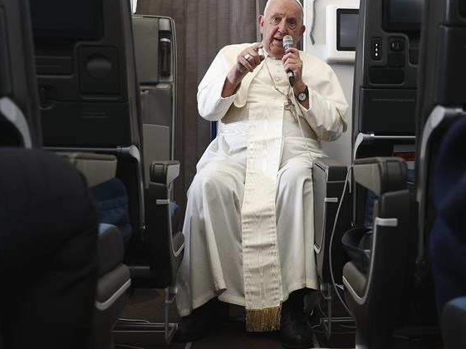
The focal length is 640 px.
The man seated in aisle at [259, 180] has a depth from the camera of 242.0 cm.
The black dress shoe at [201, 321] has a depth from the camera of 226.7 cm.
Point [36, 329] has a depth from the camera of 100.8 cm.
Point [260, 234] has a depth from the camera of 232.6 cm.
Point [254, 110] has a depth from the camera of 261.0 cm.
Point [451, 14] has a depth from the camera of 145.7 cm.
